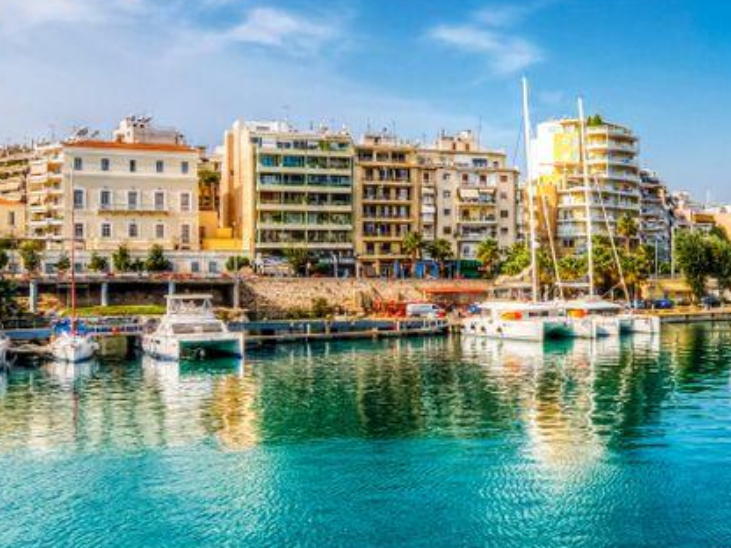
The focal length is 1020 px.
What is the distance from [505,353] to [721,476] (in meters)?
46.7

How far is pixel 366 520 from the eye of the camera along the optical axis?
28.3 meters

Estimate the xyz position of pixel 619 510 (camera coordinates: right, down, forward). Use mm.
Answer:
(7023, 6530, 27826)

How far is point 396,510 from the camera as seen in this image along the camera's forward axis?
2924cm

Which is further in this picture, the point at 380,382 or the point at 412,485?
the point at 380,382

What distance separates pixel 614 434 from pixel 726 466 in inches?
296

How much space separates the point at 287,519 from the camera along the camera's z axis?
94.5 ft

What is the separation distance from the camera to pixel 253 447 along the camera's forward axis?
40.2 m

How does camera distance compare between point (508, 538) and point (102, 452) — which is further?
point (102, 452)

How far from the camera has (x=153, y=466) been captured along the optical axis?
36693 millimetres

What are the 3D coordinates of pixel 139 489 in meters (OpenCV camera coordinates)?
(-6.71, 6.53, 33.12)

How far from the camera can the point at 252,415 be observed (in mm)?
48753

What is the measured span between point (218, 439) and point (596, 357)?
1480 inches

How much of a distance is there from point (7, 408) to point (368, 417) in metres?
18.0

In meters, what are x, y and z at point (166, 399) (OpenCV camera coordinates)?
(-10.04, 6.43, 55.45)

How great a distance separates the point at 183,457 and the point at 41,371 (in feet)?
117

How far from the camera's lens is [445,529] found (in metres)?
27.0

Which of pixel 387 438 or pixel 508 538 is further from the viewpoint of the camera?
pixel 387 438

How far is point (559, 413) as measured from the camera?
46.0 meters

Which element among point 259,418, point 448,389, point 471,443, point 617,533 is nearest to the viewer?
point 617,533

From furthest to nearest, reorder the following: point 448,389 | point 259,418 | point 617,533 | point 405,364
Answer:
point 405,364, point 448,389, point 259,418, point 617,533

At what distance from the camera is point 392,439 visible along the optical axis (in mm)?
40702

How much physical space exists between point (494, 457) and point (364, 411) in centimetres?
1360
